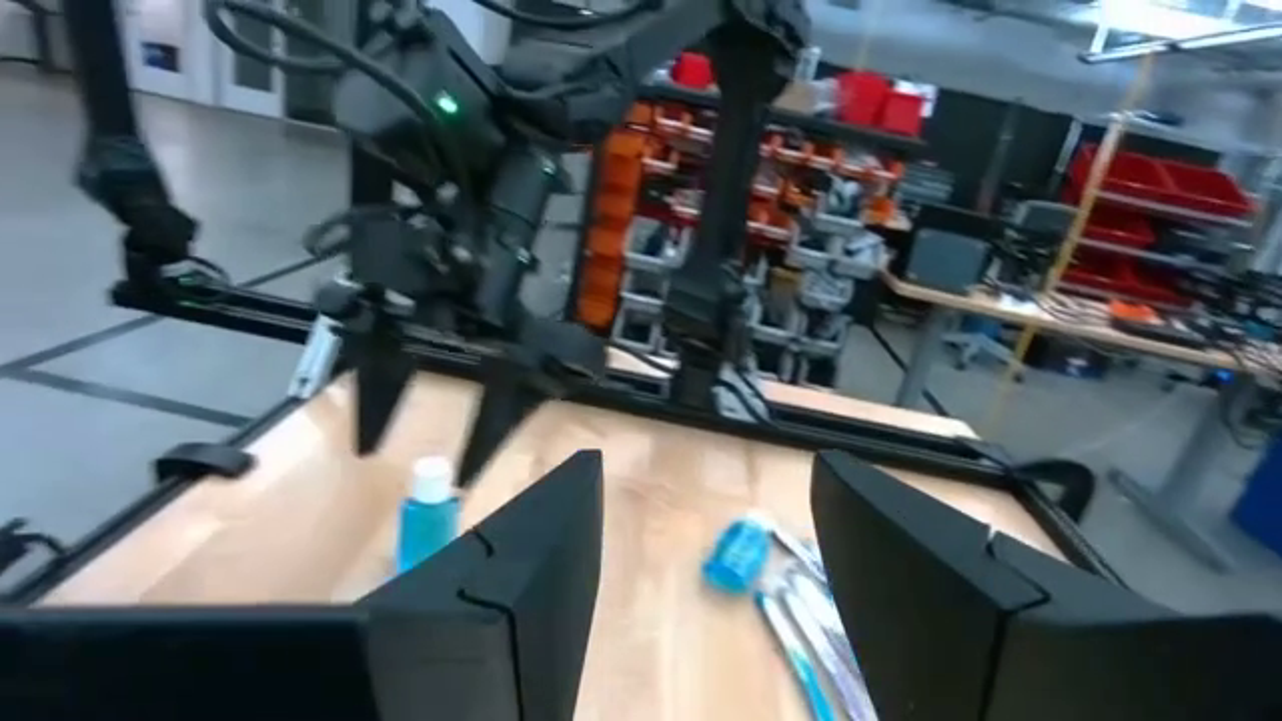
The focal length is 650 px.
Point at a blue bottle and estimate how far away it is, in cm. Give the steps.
Position in the image: (429, 509)
Edges: (401, 512), (456, 518)
Apparent span = sqrt((456 - 401)^2 + (518 - 512)^2) = 55 px
Real span: about 3.3 cm
Distance = focal length * real span / apparent span = 650 * 3.3 / 55 = 39.0 cm
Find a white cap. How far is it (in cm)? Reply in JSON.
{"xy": [433, 469], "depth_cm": 38.2}
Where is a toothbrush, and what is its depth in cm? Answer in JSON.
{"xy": [804, 669], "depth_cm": 40.0}
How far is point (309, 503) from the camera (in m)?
0.464
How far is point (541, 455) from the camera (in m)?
0.590
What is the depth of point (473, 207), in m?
0.362
